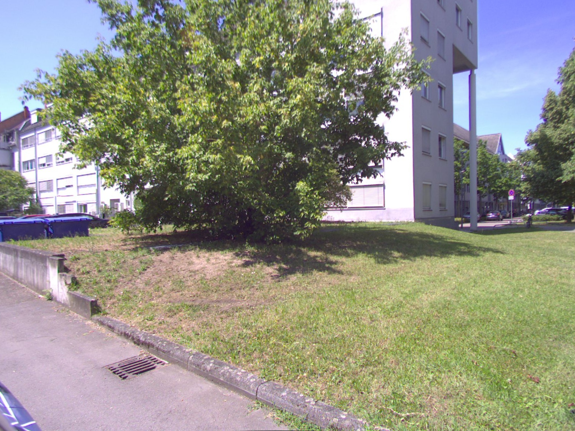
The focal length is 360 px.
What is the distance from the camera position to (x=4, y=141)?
5282cm

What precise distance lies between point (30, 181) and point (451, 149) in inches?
2018

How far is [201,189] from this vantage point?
7.85m

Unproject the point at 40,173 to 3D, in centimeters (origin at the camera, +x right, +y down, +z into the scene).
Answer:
(-3187, -525, 4591)

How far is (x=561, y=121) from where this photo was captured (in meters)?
32.5

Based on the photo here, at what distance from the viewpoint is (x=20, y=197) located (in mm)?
42950

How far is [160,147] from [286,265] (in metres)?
4.22

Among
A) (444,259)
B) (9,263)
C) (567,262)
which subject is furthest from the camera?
(9,263)

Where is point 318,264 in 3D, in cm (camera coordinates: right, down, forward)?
(57, 88, 655)

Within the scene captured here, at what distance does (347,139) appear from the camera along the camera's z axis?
917 centimetres

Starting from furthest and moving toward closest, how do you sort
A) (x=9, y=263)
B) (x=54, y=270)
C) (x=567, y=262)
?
(x=9, y=263)
(x=567, y=262)
(x=54, y=270)

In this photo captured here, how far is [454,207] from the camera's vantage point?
23825 mm

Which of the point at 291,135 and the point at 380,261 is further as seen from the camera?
the point at 291,135

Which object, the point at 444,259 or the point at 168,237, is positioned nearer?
the point at 444,259

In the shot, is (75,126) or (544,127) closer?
(75,126)

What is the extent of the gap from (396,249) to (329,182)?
244 cm

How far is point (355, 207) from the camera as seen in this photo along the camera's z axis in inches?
820

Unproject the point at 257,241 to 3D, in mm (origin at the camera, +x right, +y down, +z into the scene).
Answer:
(-724, 604, 8543)

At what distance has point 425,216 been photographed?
2004 cm

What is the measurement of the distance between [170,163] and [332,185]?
3947mm

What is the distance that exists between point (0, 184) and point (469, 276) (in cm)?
5408

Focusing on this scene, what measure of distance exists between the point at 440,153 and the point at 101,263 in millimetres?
22288

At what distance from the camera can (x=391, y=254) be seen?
742cm
